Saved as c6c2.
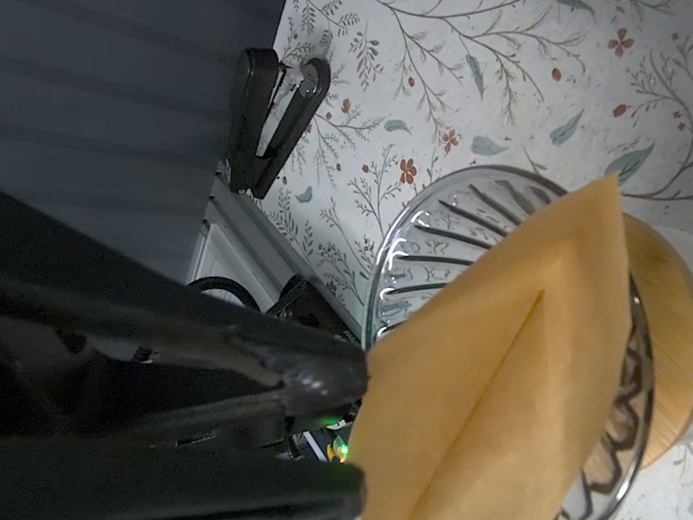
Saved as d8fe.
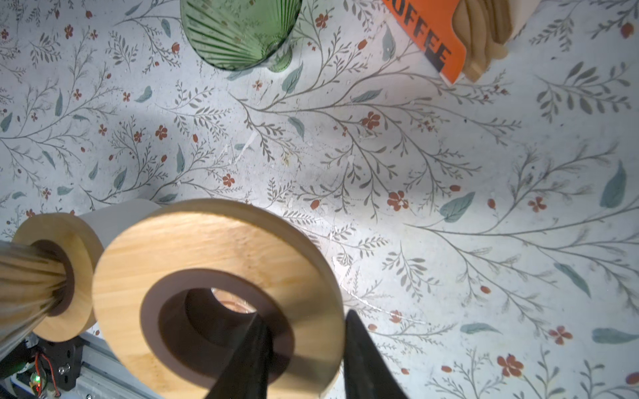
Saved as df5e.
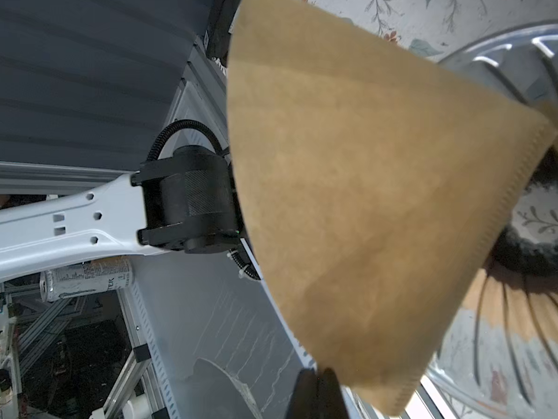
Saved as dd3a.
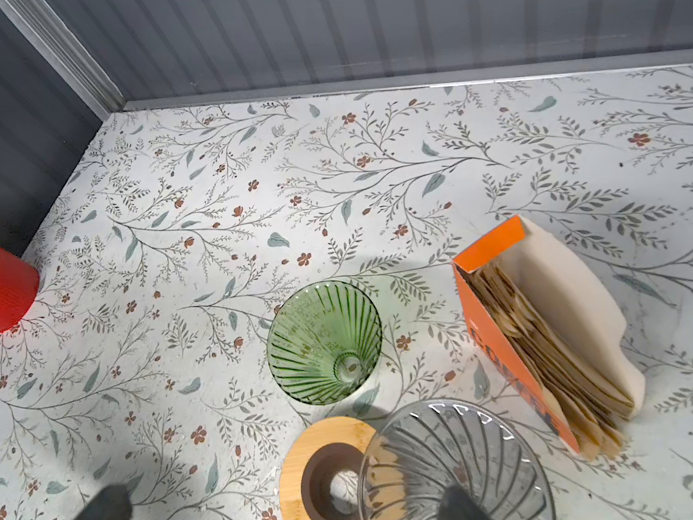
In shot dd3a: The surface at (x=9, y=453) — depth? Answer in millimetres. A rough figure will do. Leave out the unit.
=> 496
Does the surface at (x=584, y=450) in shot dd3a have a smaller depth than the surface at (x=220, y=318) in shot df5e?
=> yes
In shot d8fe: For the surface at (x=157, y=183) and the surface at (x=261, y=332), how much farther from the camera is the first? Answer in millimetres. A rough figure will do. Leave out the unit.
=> 196
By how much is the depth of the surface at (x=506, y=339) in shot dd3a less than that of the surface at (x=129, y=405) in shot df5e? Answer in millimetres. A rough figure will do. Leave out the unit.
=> 427
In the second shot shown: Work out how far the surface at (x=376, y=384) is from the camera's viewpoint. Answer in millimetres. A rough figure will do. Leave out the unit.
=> 59
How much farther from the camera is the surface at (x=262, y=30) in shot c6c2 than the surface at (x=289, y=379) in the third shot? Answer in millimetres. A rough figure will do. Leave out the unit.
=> 222
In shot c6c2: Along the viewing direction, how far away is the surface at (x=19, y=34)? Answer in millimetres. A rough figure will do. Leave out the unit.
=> 510
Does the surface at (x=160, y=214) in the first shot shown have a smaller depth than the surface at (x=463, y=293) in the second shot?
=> no
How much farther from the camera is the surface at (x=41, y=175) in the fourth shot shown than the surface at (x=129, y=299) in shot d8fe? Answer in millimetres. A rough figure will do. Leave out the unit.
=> 644
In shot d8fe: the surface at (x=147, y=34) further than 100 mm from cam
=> yes
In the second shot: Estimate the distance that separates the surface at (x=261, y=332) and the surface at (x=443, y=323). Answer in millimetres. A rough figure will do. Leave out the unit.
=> 201
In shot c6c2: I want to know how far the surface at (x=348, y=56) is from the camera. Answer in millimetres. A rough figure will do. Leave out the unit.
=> 462
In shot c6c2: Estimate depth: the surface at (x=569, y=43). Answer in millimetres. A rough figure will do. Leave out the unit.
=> 290
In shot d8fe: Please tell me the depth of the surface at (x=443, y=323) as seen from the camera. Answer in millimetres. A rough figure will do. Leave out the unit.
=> 206
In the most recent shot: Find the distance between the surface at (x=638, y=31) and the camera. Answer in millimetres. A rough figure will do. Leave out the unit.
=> 507
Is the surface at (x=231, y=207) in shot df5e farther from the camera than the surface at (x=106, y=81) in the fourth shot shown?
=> no
